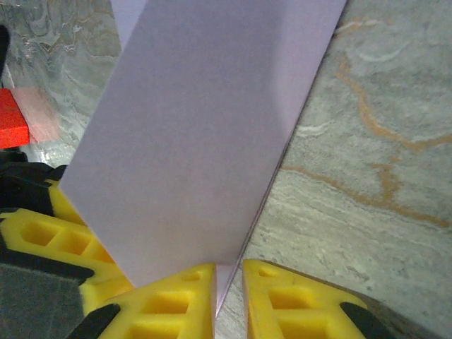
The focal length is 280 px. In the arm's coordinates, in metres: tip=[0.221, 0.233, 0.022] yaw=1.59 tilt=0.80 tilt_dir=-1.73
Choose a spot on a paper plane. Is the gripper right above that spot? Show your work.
Paper plane: pixel (205, 135)
Spot straight below the gripper: (235, 270)
Offset right in the picture ≈ 0.000 m
Offset up in the picture ≈ 0.049 m
Picture right, in the arm's axes = (cos(yaw), sin(yaw)) = (cos(1.59), sin(1.59)) = (-0.019, 1.000)
Picture up, in the arm's axes = (-sin(yaw), cos(yaw)) = (-1.000, -0.019)
Move = offset right × picture right + offset up × picture up = 0.000 × (-0.019, 1.000) + 0.049 × (-1.000, -0.019) = (-0.049, -0.001) m
Target = tip + move = (0.221, 0.233) + (-0.049, -0.001) = (0.172, 0.232) m
Length of the move = √((-0.049)² + (-0.001)²) = 0.049 m
Lined up (within 0.02 m)? 0.049 ≥ 0.02, so no
